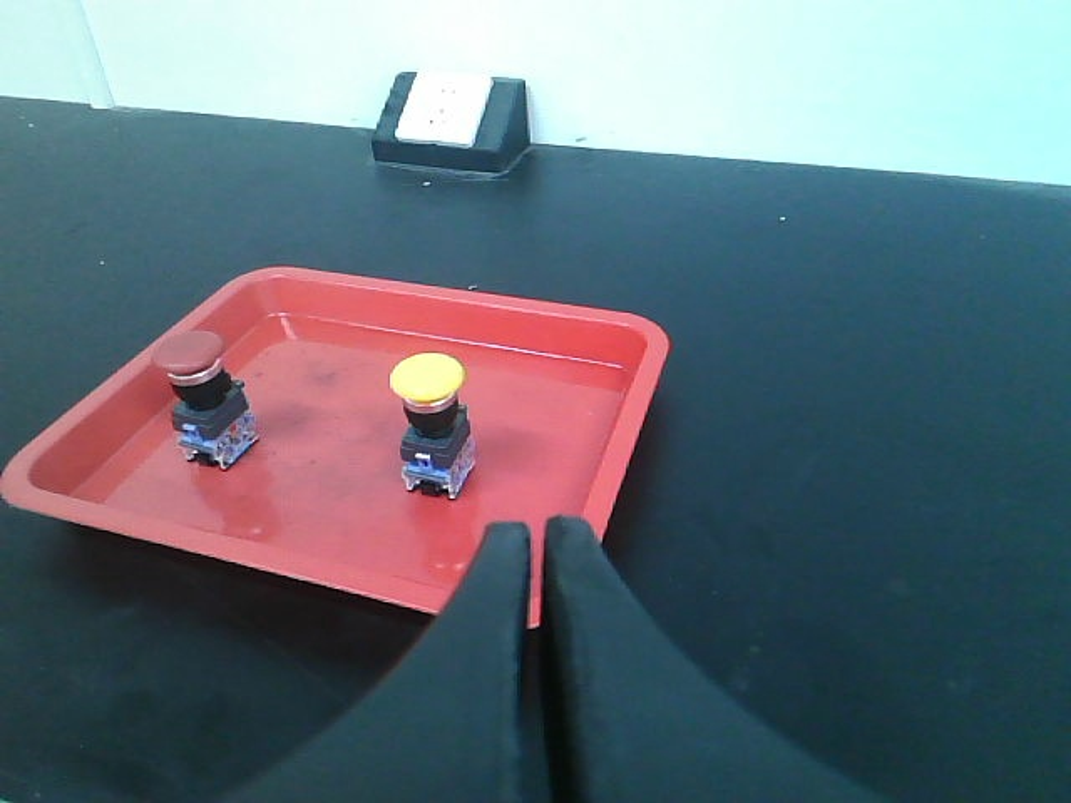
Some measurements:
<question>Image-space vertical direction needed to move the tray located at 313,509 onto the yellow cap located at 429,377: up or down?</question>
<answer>up</answer>
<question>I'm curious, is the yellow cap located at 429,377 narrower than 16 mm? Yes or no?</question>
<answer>no</answer>
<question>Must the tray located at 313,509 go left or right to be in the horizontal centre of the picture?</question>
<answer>right</answer>
